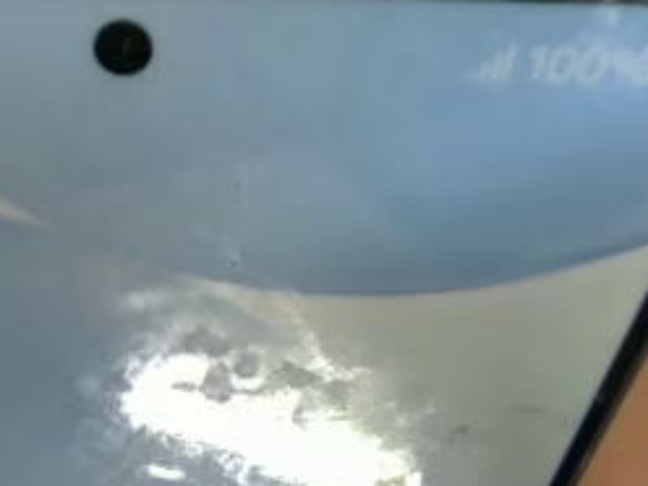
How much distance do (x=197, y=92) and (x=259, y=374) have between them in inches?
1.00

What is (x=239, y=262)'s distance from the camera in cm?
6.3

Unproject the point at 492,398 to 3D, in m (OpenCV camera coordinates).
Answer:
(0.014, 0.013, 0.075)

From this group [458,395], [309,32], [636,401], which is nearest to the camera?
[309,32]

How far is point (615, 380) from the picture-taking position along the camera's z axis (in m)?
0.074

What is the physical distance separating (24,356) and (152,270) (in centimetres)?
1.4

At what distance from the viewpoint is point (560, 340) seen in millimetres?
72

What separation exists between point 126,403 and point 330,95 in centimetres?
3.1

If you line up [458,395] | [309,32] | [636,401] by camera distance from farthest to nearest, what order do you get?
[636,401] → [458,395] → [309,32]

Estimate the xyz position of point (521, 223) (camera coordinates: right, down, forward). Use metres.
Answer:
(0.014, -0.001, 0.065)

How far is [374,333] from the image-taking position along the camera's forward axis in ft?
0.226

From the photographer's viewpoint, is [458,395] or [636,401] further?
[636,401]

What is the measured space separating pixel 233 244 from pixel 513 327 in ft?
0.078

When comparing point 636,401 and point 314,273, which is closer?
point 314,273

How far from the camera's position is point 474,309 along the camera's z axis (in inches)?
2.72

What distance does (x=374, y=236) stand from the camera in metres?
0.063

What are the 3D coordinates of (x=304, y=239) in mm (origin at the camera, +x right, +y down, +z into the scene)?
(-2, 0, 63)

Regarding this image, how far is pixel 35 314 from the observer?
6.3 cm

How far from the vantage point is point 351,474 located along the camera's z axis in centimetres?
7.7

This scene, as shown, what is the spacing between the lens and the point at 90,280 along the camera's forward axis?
0.203 feet

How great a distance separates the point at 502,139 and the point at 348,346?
2.0cm
